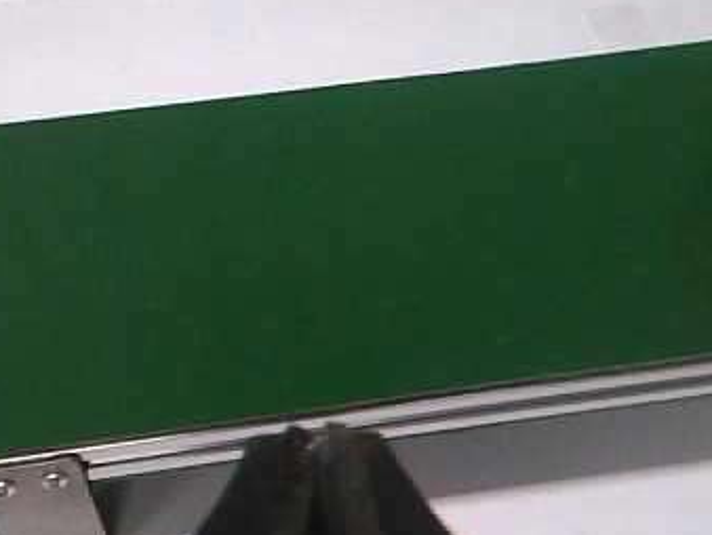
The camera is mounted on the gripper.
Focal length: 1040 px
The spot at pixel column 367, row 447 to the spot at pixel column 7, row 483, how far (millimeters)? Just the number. 239
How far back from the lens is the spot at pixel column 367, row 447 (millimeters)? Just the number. 106
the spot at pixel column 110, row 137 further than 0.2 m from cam yep
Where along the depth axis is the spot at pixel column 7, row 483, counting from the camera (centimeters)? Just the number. 31.4
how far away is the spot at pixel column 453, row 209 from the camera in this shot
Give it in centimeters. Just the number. 37.6
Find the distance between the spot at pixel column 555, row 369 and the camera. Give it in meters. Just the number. 0.332
